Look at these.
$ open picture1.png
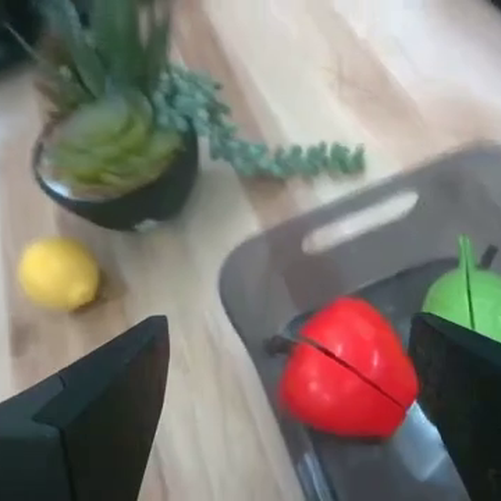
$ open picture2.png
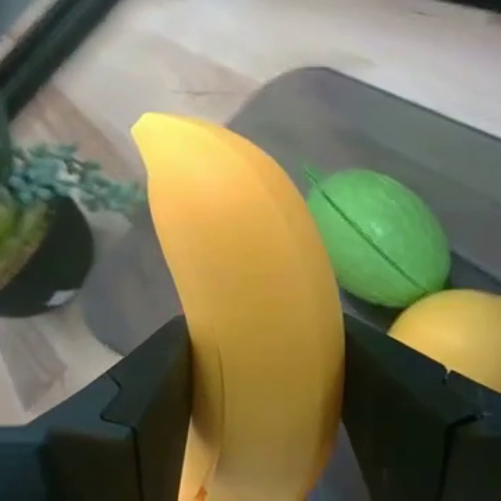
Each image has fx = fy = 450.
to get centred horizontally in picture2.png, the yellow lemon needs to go left.
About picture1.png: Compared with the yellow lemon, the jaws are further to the right in the image.
